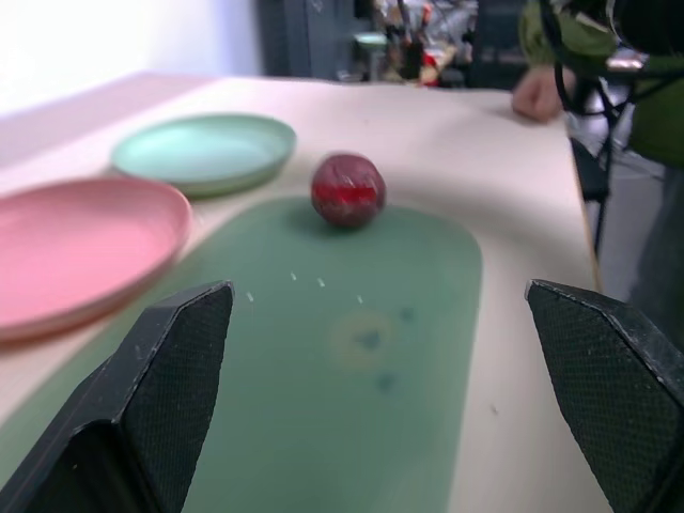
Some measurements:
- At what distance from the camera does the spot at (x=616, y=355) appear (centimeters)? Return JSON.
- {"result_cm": 6.9}
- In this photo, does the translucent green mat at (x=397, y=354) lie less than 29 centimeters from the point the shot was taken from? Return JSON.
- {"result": true}
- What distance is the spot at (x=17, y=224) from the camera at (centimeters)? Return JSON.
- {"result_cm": 34.9}
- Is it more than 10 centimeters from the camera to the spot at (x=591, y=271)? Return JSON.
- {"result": true}
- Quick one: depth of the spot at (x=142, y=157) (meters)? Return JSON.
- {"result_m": 0.466}
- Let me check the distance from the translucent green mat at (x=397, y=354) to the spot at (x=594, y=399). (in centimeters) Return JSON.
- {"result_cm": 16.3}
